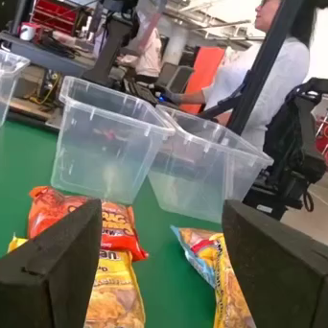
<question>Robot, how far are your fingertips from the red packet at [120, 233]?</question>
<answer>Around 26.4 centimetres, I'd say.</answer>
